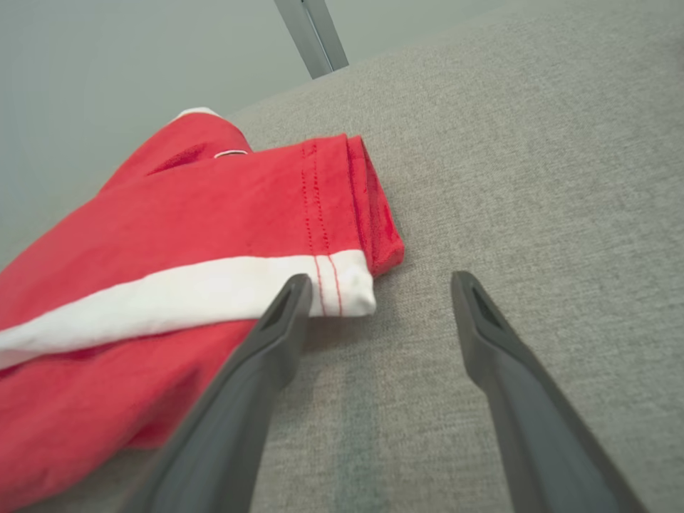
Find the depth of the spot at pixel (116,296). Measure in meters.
0.121 m or so.

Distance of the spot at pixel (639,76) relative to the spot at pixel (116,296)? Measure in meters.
Roughly 0.242 m in a straight line.

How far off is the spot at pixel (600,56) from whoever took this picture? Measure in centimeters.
About 17.5 cm from the camera.

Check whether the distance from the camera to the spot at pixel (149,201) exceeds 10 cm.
yes

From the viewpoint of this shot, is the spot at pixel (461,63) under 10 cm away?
no

